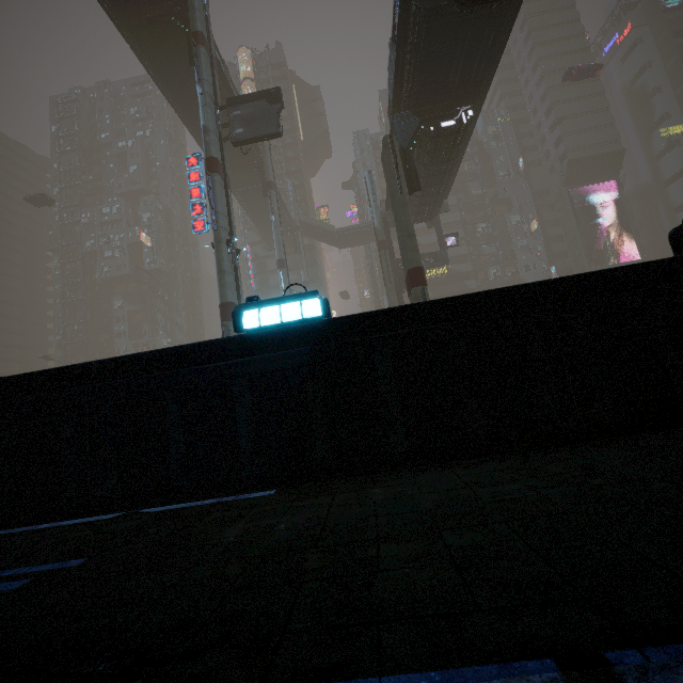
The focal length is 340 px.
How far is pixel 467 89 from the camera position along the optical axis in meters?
19.6

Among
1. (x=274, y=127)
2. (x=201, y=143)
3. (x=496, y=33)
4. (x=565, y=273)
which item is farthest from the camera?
(x=565, y=273)

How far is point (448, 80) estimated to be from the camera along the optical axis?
61.8 ft

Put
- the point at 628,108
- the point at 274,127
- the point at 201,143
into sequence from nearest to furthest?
the point at 274,127
the point at 201,143
the point at 628,108

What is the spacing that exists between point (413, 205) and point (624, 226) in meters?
51.8

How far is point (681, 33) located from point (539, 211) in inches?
1885

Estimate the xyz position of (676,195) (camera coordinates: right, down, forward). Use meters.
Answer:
(66.62, -29.01, 68.00)

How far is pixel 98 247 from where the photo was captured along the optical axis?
213ft

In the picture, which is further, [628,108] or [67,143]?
[628,108]

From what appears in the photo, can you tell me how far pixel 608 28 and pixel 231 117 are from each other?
102m

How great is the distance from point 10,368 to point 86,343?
2079 cm

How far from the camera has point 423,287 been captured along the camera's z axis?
17.1 meters

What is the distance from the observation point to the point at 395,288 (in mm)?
34969

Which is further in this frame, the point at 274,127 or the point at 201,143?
the point at 201,143

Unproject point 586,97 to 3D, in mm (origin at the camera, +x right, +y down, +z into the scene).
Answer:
(41171, -40992, 57406)

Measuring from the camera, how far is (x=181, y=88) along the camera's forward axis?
2931 cm

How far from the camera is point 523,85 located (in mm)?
64625

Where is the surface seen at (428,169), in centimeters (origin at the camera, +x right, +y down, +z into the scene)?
(623, -1235, 2447)

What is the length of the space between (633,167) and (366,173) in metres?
77.6

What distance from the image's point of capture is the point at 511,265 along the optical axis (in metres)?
58.7

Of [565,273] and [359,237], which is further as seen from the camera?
[565,273]

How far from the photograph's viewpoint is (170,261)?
66438 millimetres

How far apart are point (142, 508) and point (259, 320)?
273 centimetres
